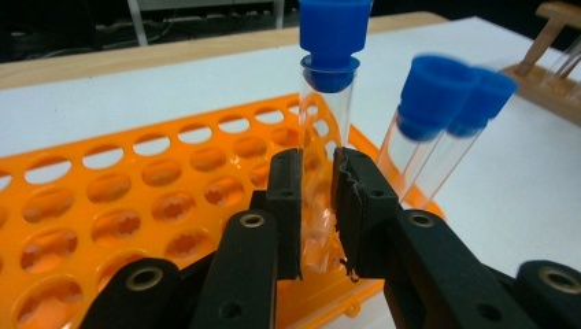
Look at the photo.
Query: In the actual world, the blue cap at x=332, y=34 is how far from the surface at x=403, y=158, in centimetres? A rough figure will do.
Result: About 5 centimetres apart.
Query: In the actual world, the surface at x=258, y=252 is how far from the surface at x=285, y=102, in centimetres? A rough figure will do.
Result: About 14 centimetres apart.
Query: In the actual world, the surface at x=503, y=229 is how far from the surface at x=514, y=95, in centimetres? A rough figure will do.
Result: About 21 centimetres apart.
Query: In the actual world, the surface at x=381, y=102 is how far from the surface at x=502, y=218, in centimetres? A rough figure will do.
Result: About 15 centimetres apart.
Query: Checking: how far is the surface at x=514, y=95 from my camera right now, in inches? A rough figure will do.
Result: It's roughly 13 inches from the lens.
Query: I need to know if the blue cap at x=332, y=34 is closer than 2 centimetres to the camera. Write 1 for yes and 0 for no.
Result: 0
